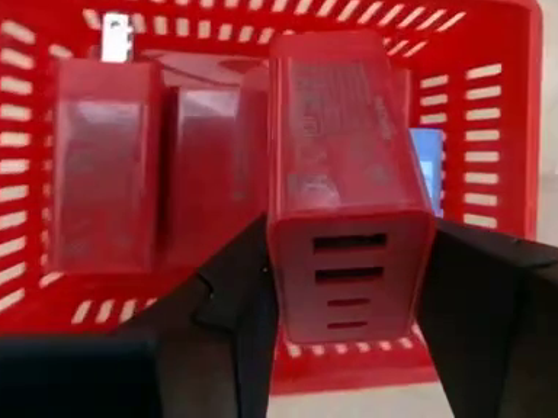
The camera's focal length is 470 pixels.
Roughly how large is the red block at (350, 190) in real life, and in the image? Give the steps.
True size ≈ 6.8 cm
Endpoints: (350, 32), (350, 341)
Apparent size = 341 - 32 = 309 px
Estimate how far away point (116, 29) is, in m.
0.15
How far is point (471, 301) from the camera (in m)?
0.07
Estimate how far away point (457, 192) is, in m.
0.16
